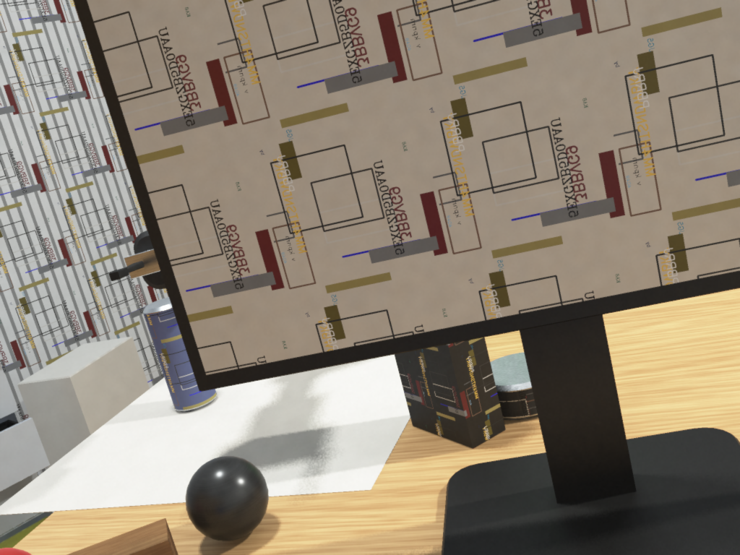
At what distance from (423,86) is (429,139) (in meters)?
0.033

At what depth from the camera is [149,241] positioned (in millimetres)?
740

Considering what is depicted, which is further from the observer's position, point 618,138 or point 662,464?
point 662,464

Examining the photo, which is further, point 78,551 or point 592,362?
point 78,551

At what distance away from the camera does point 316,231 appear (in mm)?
537

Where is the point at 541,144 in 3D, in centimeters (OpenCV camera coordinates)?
(10.6, -8.2, 50.3)

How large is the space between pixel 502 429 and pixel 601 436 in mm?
174

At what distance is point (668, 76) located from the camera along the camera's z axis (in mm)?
483

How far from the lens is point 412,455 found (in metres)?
0.727

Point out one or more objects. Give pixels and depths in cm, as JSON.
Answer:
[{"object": "ball", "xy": [227, 498], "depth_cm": 63.1}]

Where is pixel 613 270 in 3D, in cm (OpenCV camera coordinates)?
(15.4, -0.4, 51.8)

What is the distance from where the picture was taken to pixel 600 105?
0.492 meters

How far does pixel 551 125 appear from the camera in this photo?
0.499m

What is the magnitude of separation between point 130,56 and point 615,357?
0.549 meters

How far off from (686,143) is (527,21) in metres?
0.120

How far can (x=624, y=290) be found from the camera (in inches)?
20.49

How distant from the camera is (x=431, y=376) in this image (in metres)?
0.726

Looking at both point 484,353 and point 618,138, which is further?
point 484,353
